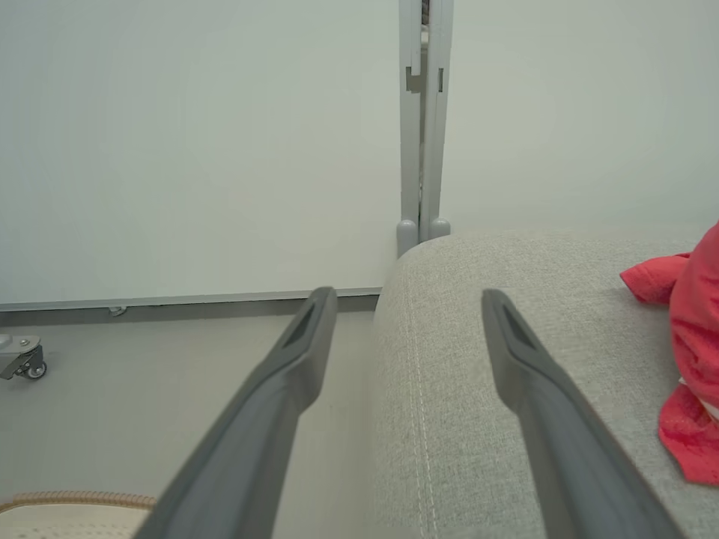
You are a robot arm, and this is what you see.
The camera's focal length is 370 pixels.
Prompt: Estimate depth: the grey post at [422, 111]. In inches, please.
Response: I'd estimate 24.1 inches.

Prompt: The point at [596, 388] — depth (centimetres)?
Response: It's about 21.6 centimetres away.

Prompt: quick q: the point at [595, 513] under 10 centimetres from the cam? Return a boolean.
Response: True

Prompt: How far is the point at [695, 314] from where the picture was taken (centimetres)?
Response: Somewhere near 18.2 centimetres.

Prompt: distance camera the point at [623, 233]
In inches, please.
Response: Maybe 14.6 inches.

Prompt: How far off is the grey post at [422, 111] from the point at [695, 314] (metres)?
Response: About 0.524 metres.

